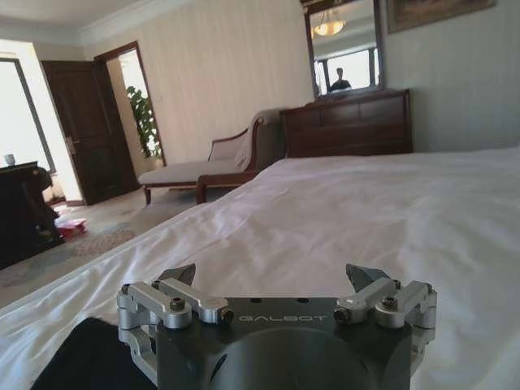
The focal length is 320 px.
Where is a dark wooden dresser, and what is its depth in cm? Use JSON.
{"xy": [367, 123], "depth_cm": 275.8}
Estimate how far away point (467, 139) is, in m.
2.849
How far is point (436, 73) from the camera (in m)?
2.814
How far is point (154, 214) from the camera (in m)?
3.554
